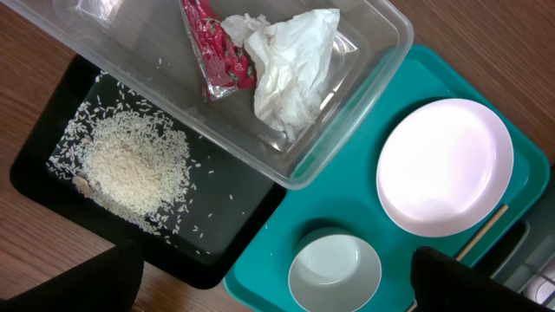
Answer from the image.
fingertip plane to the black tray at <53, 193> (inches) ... 9
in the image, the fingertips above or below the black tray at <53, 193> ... below
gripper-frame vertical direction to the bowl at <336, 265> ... down
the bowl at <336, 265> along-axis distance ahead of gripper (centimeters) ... 22
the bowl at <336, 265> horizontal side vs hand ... right
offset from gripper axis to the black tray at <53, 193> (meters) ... left 0.28 and down 0.12
